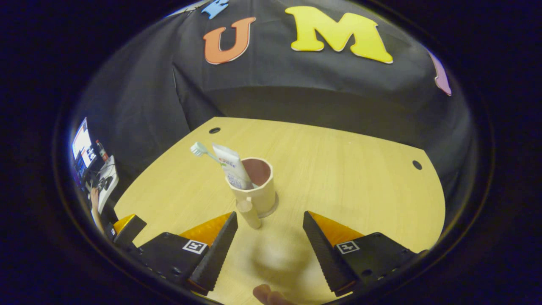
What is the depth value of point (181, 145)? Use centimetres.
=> About 50.5 cm.
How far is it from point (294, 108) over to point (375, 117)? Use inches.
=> About 12.8 in.
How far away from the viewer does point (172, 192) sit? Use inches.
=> About 11.8 in.
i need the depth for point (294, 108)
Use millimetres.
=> About 502 mm.
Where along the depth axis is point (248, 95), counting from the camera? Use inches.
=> About 20.6 in.
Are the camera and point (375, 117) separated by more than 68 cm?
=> Nope.
